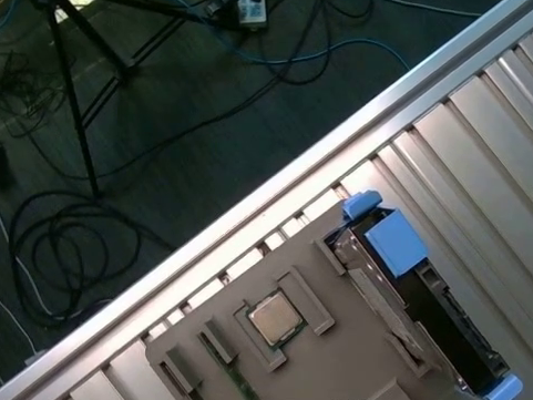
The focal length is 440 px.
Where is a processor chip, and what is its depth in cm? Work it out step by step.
Location: (275, 316)
Opposite edges: (262, 301), (288, 336)
Size in pixels = √((288 - 262)² + (336 - 301)²) = 44 px
Real size ≈ 3.4 cm
Distance from the camera = focal length × real size / size in pixels = 440 × 3.4 / 44 = 34.0 cm
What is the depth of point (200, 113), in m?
1.195
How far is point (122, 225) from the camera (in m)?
1.178
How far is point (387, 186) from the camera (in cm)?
37.0
